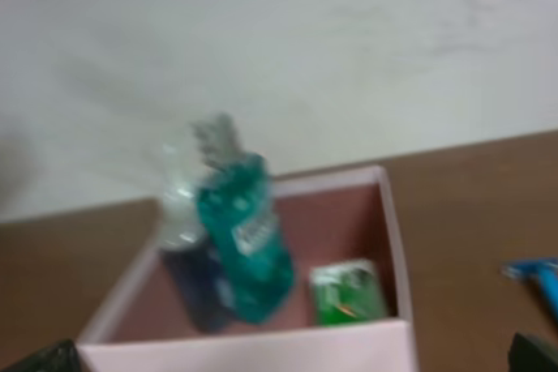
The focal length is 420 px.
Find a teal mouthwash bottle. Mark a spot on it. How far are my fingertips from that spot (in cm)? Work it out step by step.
Where the fingertips would meet: pixel (283, 362), depth ≈ 9.5 cm
Teal mouthwash bottle: pixel (234, 200), depth ≈ 31.4 cm
Ahead = object depth - fingertip depth = 31.4 - 9.5 = 21.9 cm
Right of the fingertips ≈ -3.7 cm
Down from the fingertips ≈ -3.9 cm
Distance = √(ahead² + right² + down²) = √(21.9² + (-3.7)² + (-3.9)²) = 22.6 cm
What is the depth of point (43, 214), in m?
0.744
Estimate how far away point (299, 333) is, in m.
0.221
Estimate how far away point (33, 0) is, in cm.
56.7
